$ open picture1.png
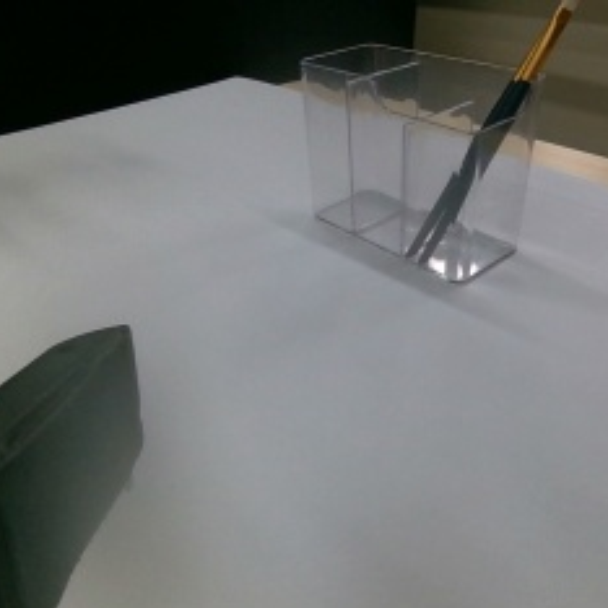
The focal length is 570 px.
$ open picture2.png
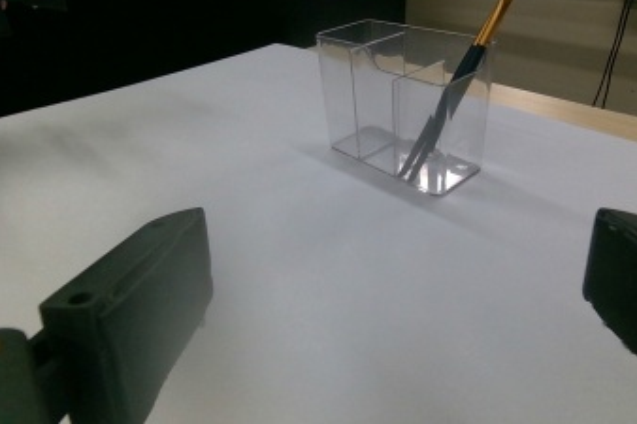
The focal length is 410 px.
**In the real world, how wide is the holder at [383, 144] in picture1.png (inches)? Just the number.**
5.1

